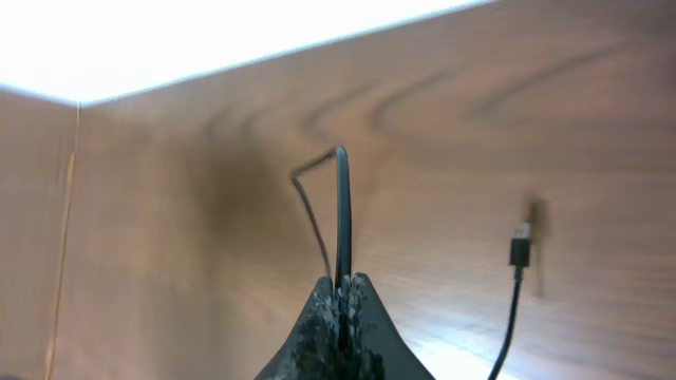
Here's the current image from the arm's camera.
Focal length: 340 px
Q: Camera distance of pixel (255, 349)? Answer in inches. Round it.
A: It's 17 inches away.
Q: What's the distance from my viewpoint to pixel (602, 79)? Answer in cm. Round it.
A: Its depth is about 26 centimeters.
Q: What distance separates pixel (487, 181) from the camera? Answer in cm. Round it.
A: I'd estimate 30 centimeters.
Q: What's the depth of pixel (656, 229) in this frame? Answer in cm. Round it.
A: It's 24 centimeters away.
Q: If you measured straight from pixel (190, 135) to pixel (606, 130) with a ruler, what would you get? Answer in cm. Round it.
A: I'd say 53 centimeters.
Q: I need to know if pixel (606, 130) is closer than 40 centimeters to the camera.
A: yes
